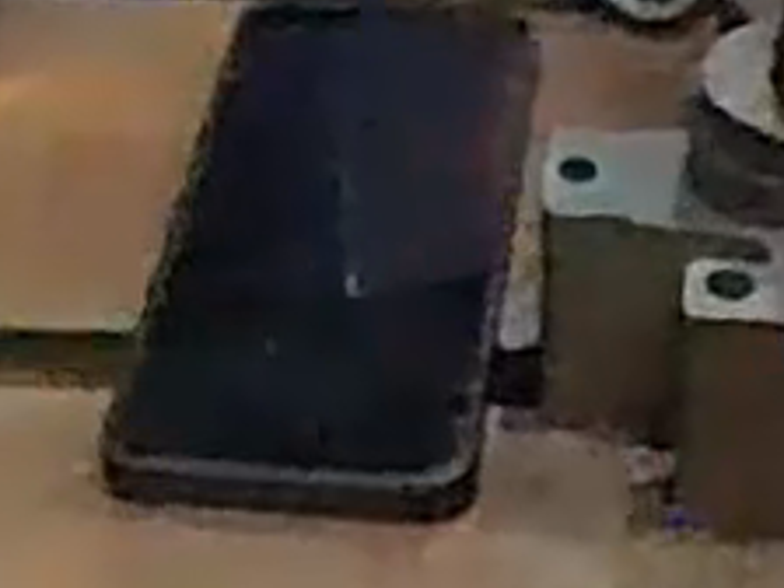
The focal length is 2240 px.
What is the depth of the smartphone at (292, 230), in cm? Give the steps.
Edge pixels: (375, 3), (298, 514)
Real span across the view ≈ 12.2 cm
Span in pixels = sqrt((375 - 298)^2 + (514 - 3)^2) = 517 px
Distance from the camera = focal length * real span / span in pixels = 2240 * 12.2 / 517 = 52.9 cm
